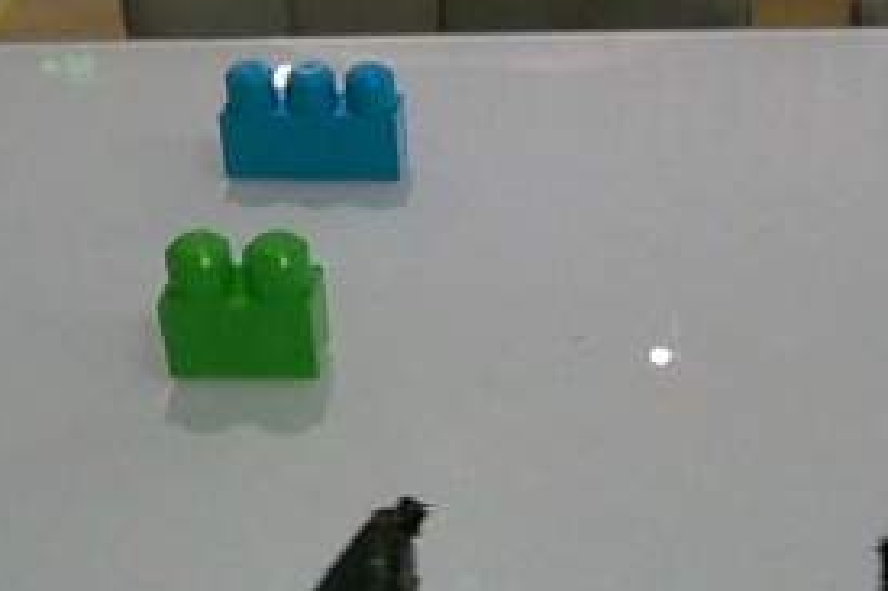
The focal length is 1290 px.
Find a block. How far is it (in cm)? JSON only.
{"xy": [301, 134], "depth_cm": 68.6}
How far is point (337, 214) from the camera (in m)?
0.673
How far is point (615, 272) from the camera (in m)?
0.622
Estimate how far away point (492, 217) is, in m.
0.672
